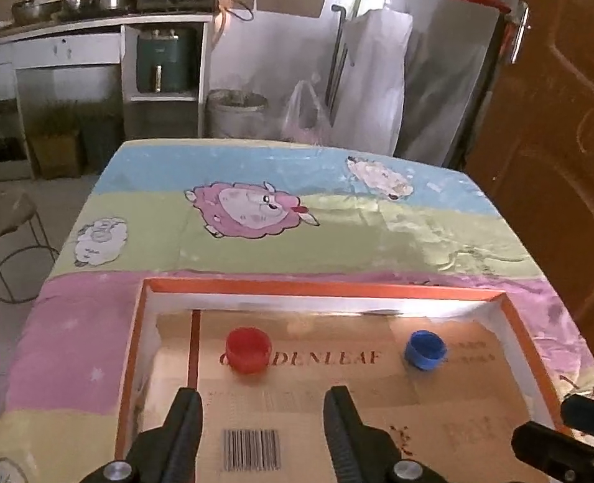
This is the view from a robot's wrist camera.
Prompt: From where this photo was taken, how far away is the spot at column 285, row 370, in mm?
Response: about 241 millimeters

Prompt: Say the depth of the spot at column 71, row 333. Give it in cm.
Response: about 23.2 centimeters

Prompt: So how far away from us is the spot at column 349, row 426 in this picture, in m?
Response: about 0.091 meters

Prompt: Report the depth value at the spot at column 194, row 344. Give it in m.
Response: about 0.245 meters

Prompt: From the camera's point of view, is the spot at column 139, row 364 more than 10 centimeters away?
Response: yep

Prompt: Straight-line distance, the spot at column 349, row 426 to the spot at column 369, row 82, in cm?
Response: about 136.6 centimeters

